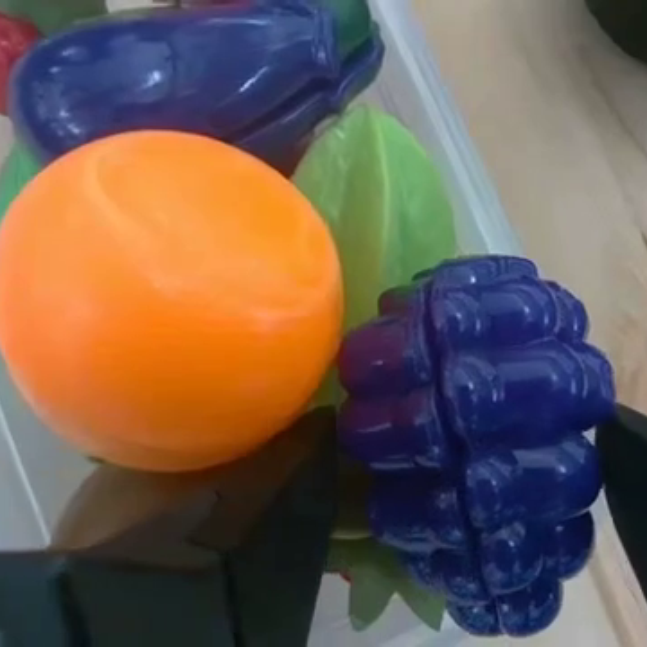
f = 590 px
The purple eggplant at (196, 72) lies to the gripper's left.
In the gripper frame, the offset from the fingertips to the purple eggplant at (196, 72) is 4.9 cm left, 6.2 cm up and 1.7 cm forward.
